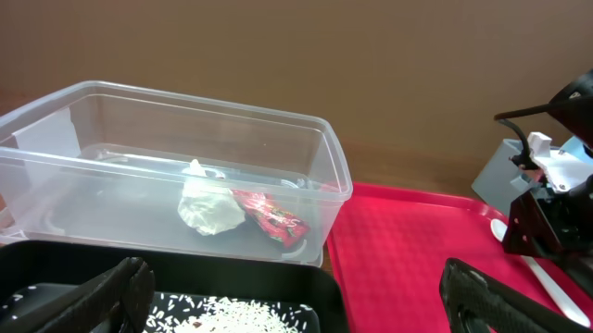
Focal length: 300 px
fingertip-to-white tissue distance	19 cm
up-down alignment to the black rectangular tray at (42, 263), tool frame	10 cm down
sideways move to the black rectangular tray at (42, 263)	21 cm left
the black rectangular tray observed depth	24 cm
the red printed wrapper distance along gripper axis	16 cm
